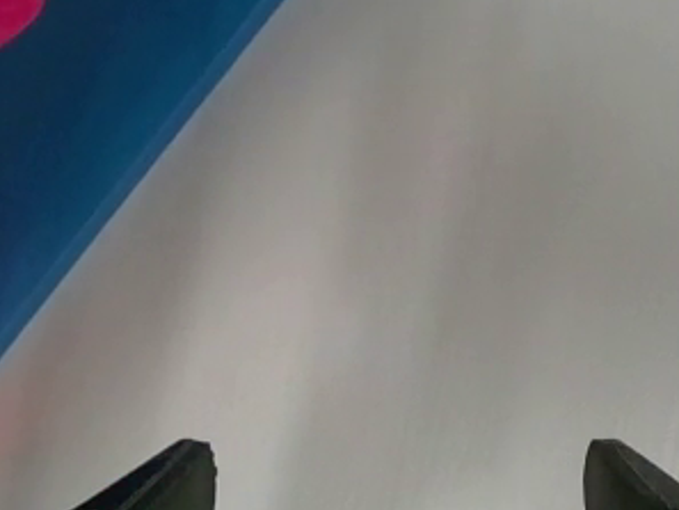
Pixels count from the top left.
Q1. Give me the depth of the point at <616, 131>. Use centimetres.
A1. 36.8cm.

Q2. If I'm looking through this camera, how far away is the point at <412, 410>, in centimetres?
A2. 40.0cm.

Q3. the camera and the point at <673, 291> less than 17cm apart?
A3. Nope.

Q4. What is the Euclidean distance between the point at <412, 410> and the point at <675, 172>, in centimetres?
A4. 15.3cm.

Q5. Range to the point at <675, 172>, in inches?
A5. 13.9in.

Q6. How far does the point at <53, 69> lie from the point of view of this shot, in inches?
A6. 22.0in.

